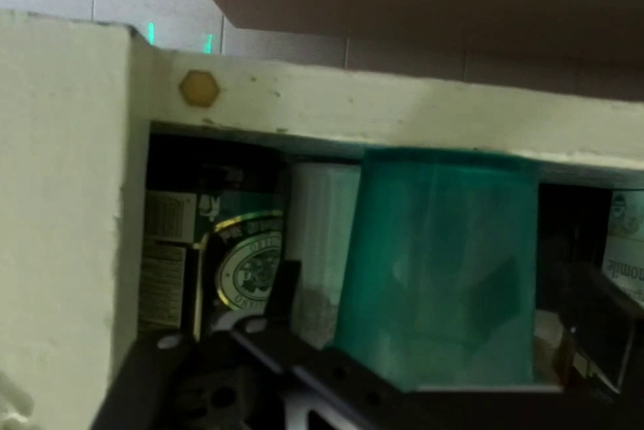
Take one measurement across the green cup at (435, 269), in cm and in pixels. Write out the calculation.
True size ≈ 6.8 cm
Opposite edges: (345, 267), (535, 272)
Size in pixels = √((535 - 345)² + (272 - 267)²) = 190 px
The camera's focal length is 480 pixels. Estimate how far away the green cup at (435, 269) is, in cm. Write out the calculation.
Depth = focal length × true size / size in pixels = 480 × 6.8 / 190 = 17.2 cm
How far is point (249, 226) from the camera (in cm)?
19.8
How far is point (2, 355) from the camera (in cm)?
12.7
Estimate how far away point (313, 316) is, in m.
0.232
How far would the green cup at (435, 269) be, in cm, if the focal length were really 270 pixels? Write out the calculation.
Depth = focal length × true size / size in pixels = 270 × 6.8 / 190 = 9.7 cm
